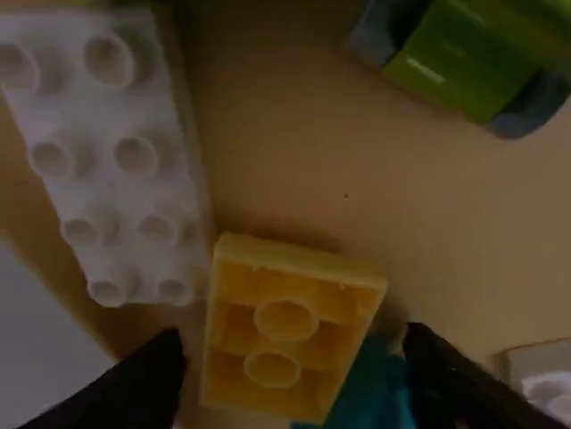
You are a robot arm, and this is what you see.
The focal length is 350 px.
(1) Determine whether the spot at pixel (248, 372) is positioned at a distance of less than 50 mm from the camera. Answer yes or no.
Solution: No
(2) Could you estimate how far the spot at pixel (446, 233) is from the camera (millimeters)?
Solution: Roughly 82 mm from the viewpoint.
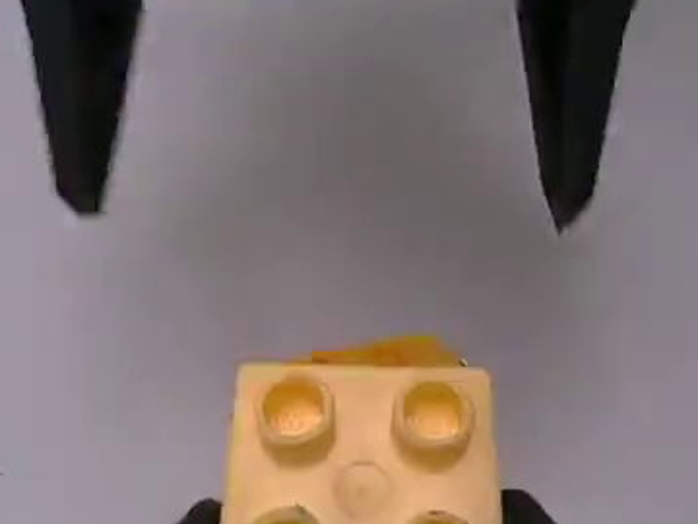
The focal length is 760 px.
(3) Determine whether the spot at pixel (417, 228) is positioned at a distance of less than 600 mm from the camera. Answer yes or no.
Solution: Yes
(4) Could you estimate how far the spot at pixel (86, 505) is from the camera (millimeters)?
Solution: Roughly 217 mm from the viewpoint.
